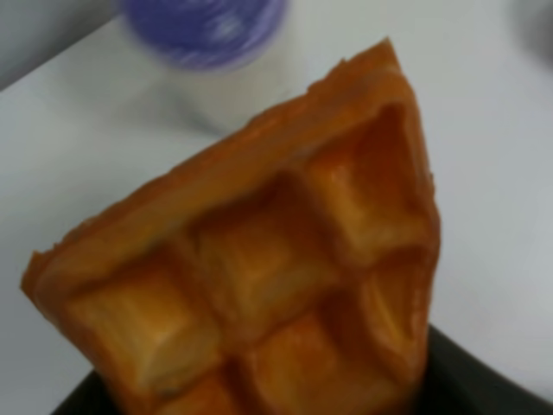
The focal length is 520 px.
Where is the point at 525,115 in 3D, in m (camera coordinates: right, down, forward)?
(0.119, -0.046, 0.257)

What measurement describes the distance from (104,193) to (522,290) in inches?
8.13

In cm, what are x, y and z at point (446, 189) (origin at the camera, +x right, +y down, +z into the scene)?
(8.0, -1.0, 25.5)

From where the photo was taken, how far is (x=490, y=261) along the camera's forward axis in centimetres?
25.1

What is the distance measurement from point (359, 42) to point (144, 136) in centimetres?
11.7

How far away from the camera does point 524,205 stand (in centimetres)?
25.3

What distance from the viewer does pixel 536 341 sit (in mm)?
245

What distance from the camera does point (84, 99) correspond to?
266mm

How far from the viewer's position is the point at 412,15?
267 millimetres

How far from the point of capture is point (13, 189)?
0.27 meters

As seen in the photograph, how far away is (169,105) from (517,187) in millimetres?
174

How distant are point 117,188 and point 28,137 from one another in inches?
2.07

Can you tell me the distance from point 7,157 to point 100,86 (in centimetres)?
5.9

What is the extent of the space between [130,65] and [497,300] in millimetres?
212

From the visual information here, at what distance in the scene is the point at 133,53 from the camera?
0.27 metres

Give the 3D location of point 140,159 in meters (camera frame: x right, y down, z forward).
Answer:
(-0.070, -0.025, 0.262)

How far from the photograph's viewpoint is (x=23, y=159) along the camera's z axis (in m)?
0.27

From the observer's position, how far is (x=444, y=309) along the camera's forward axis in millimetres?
249
